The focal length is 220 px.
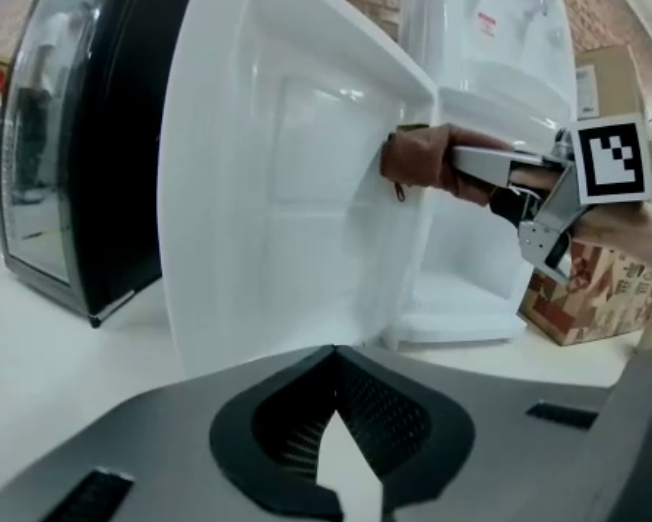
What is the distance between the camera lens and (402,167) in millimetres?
229

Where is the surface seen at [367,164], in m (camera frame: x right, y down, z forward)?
(0.046, -0.108, 0.229)

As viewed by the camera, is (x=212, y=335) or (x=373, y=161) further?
(x=373, y=161)

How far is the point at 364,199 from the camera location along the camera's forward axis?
0.246 metres

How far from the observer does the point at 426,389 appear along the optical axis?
0.066 metres

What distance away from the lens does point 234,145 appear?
0.121m

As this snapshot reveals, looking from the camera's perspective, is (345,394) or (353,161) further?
(353,161)

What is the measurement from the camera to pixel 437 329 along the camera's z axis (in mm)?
336

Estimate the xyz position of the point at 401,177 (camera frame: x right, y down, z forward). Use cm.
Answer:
(8.9, -9.8, 23.8)

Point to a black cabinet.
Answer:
(89, 111)

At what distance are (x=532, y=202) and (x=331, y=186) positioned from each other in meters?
0.196

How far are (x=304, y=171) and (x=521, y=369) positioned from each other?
0.476 m

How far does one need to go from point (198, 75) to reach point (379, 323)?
0.344 m

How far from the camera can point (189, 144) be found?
89 mm

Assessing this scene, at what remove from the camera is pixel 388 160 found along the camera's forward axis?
0.769 feet

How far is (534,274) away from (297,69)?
64.8 centimetres

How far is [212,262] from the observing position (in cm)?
12.7
